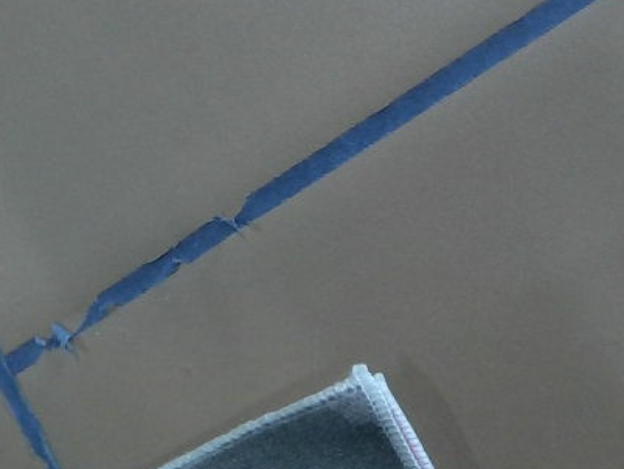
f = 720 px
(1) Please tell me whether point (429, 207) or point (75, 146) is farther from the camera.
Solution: point (75, 146)
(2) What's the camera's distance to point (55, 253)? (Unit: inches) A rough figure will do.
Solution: 13 inches
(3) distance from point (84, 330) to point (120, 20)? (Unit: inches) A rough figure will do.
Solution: 5 inches
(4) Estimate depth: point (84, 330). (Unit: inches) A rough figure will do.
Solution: 13 inches
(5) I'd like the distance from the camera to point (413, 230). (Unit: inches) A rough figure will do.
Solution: 11 inches
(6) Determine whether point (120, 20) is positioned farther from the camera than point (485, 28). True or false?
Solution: true
